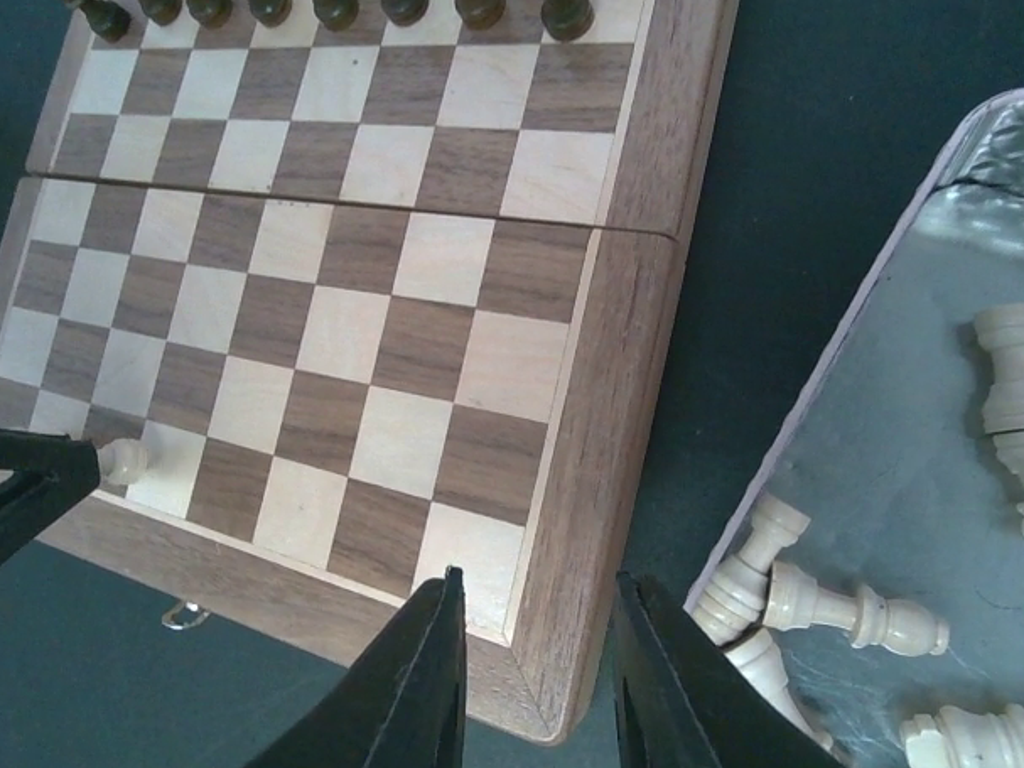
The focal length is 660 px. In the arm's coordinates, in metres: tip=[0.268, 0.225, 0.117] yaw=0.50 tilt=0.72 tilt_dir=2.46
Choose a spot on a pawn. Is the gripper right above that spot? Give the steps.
Pawn: pixel (108, 19)
Spot straight below the gripper: (653, 564)
Offset right in the image: about -0.211 m
Offset up in the image: about 0.219 m
Image right, in the arm's axes = (cos(yaw), sin(yaw)) = (cos(0.50), sin(0.50)) = (0.878, 0.479)
Image up, in the arm's axes = (-sin(yaw), cos(yaw)) = (-0.479, 0.878)
Move = offset right * image right + offset up * image up = -0.211 * (0.878, 0.479) + 0.219 * (-0.479, 0.878) = (-0.290, 0.091) m
New position = tip + move = (0.268, 0.225) + (-0.290, 0.091) = (-0.022, 0.316) m
Length of the move = sqrt((-0.290)^2 + 0.091^2) = 0.304 m
Lined up (within 0.02 m)? 0.304 >= 0.02, so no
